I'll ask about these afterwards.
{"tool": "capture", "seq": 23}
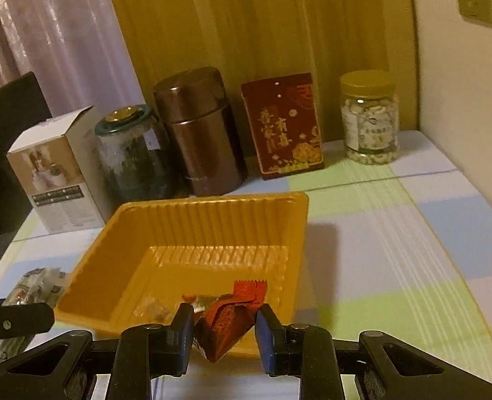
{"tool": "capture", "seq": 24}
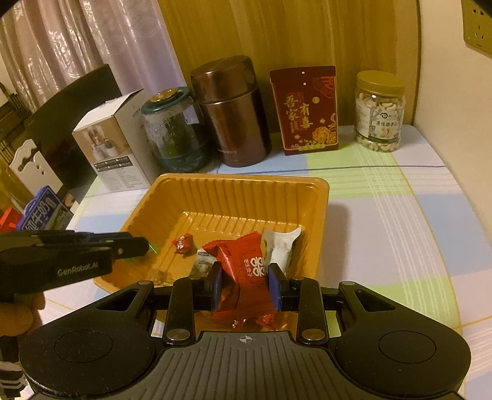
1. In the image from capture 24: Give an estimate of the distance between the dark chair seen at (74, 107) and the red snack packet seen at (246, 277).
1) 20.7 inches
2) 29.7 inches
2
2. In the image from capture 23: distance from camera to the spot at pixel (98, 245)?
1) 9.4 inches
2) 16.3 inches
2
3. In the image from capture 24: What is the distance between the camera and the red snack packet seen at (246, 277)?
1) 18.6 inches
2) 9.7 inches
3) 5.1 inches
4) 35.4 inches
3
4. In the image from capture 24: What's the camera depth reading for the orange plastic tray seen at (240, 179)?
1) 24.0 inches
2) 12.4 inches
2
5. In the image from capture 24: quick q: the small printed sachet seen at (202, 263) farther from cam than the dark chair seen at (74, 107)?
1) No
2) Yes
1
